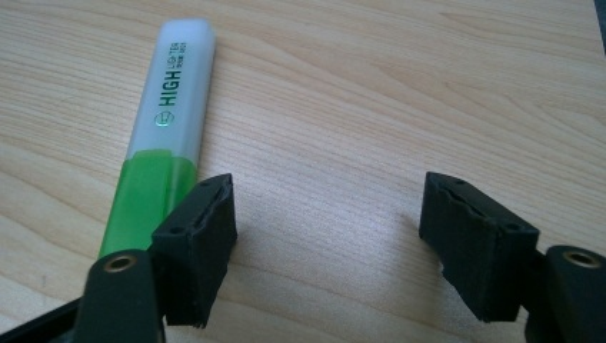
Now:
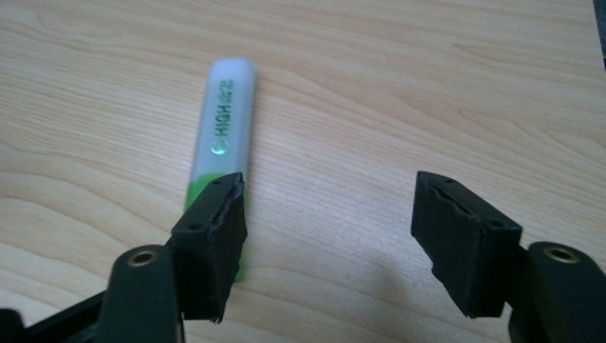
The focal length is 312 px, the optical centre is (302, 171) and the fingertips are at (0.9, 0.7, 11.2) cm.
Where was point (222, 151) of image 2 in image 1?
[167, 124]
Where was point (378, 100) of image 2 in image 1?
[355, 71]
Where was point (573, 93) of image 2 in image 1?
[570, 66]
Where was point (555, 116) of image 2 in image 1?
[551, 91]
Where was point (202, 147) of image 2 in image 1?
[142, 119]
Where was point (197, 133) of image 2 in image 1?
[140, 103]
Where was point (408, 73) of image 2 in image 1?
[389, 42]
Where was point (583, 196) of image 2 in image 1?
[584, 178]
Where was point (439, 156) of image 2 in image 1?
[424, 133]
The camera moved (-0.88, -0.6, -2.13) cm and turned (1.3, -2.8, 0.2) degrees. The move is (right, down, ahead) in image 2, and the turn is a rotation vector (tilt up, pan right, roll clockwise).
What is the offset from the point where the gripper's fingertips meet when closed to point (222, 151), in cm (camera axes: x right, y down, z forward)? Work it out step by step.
Same point in image 1: (167, 124)
Lens distortion: small
With the camera's turn undone = (167, 124) rotated by (-1.3, 2.8, -0.2) degrees = (185, 132)
Parallax in x = 185 - 222 = -37 px
Pixels from centre = 185 - 302 = -117 px
Depth = (focal length * move right - pixels from centre * move ahead) / parallax = (312 * (-0.88) - (-117) * (-2.13)) / (-37) = (-274.56 - 249.21) / (-37) = -523.77 / (-37) = 14.2 cm
Right of the camera = (x - centre x) * depth / focal length = (222 - 302) * 14.2 / 312 = -3.6 cm
Down from the camera = (y - centre y) * depth / focal length = (151 - 171) * 14.2 / 312 = -0.9 cm
From the fingertips = (right, down, depth) - fingertips = (-3.6, -0.9, 14.2) - (0.9, 0.7, 11.2) = (-4.5, -1.6, 3.0) cm
Would the fingertips close on that exact spot? no
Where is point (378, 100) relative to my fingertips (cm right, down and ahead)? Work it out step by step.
Same point in image 1: (355, 71)
Lens distortion: small
With the camera's turn undone = (355, 71) rotated by (-1.3, 2.8, -0.2) degrees = (370, 78)
Parallax in y = 78 - 100 = -22 px
Pixels from centre = 78 - 171 = -93 px
Depth = (focal length * move down - pixels from centre * move ahead) / parallax = (312 * (-0.6) - (-93) * (-2.13)) / (-22) = (-187.2 - 198.09) / (-22) = -385.29 / (-22) = 17.5 cm
Right of the camera = (x - centre x) * depth / focal length = (378 - 302) * 17.5 / 312 = 4.3 cm
Down from the camera = (y - centre y) * depth / focal length = (100 - 171) * 17.5 / 312 = -4.0 cm
From the fingertips = (right, down, depth) - fingertips = (4.3, -4.0, 17.5) - (0.9, 0.7, 11.2) = (3.4, -4.7, 6.3) cm
Would the fingertips close on that exact spot? no
